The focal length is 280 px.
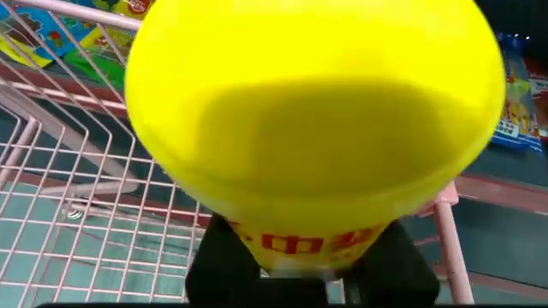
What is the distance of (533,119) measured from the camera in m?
0.420

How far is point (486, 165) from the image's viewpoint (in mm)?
404

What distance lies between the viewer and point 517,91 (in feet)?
1.437

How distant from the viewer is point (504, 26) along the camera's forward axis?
0.482 metres

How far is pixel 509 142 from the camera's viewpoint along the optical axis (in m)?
0.399

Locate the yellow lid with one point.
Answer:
(317, 128)

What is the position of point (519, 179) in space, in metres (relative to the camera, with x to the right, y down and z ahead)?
(0.355, 0.028, 0.403)

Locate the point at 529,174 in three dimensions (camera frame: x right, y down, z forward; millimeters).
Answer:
(374, 22, 407)

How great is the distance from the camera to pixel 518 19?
0.469m

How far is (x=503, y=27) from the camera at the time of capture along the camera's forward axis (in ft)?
1.587

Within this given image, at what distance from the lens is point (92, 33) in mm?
387
